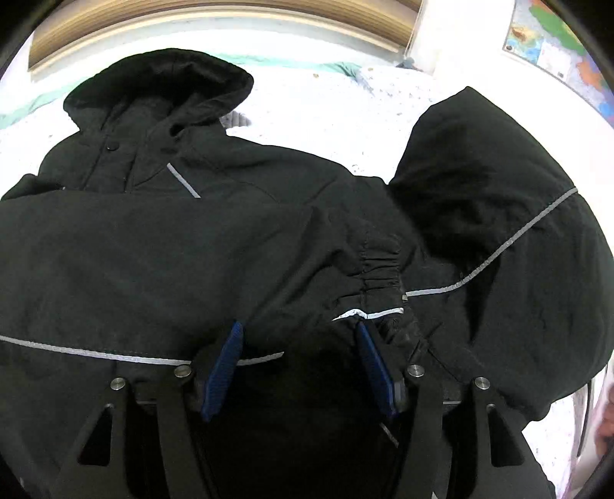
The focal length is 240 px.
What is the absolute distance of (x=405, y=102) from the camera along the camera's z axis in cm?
48.6

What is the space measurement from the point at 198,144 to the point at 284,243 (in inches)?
5.36

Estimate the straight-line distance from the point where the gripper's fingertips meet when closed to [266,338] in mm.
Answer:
27

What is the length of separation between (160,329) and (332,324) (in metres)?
0.09

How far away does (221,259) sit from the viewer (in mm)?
126

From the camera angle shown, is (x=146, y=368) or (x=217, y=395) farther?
(x=146, y=368)

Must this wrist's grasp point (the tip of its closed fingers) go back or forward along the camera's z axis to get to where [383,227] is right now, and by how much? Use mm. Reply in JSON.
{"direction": "forward", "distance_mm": 37}

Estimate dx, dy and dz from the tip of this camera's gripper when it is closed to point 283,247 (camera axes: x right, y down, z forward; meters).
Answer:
(-0.012, -0.042, 0.005)

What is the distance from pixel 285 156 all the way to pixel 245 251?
10.2 cm

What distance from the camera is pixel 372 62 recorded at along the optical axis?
0.61 meters

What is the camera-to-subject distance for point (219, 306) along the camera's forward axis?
4.51 inches

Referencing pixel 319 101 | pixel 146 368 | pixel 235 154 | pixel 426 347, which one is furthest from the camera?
pixel 319 101

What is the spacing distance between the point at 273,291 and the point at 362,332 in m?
0.05

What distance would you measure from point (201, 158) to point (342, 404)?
203mm

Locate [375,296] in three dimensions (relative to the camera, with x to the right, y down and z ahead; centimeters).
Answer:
(4.1, 2.1, 12.8)

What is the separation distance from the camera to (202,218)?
0.14 meters

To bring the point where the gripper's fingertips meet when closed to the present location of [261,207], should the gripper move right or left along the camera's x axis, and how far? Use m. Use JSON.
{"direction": "left", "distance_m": 0.027}

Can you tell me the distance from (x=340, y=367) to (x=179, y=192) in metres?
0.16

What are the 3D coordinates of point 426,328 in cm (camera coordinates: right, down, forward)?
(7.4, 4.1, 12.4)

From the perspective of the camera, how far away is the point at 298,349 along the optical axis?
0.363ft

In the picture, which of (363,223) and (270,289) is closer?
(270,289)

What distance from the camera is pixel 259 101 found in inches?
14.47

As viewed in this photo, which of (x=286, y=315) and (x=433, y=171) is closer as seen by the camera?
(x=286, y=315)

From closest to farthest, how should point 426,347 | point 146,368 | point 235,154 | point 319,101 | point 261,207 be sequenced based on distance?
point 146,368, point 426,347, point 261,207, point 235,154, point 319,101

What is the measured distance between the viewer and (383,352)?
8.6 centimetres

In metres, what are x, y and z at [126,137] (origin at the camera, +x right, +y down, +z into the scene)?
(-0.192, -0.132, 0.176)

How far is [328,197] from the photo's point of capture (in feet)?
0.59
